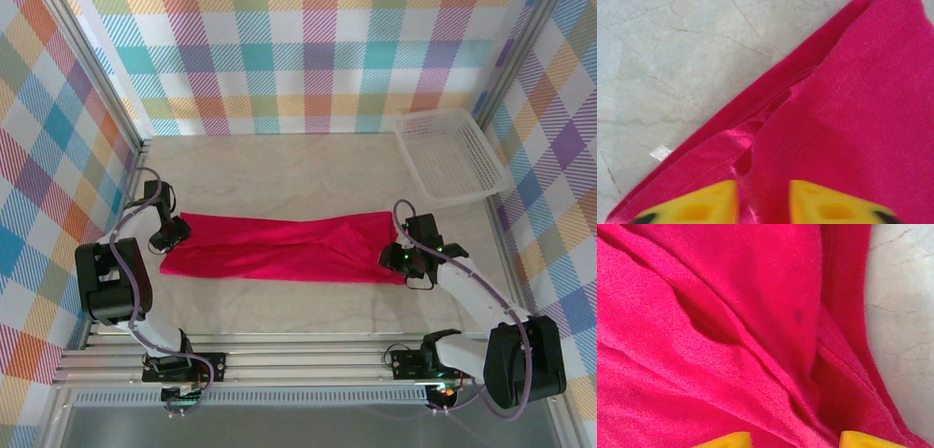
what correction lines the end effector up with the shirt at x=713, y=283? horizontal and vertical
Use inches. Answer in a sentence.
The planar move that aligns the end effector with the shirt at x=713, y=283 is 1.7 inches to the left and 1.6 inches up.
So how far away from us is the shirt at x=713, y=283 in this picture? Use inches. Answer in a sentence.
The estimated depth of the shirt at x=713, y=283 from the camera is 5.5 inches.
